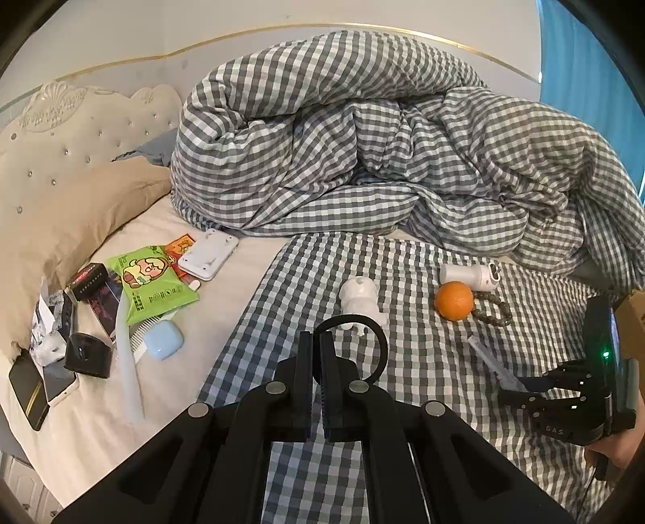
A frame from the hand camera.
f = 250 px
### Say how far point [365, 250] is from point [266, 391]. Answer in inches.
13.5

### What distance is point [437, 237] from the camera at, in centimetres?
41.3

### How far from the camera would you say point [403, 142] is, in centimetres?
35.8

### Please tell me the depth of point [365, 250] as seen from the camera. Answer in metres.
0.395

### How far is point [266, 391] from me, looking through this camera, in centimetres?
7.7

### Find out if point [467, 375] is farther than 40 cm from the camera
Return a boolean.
False

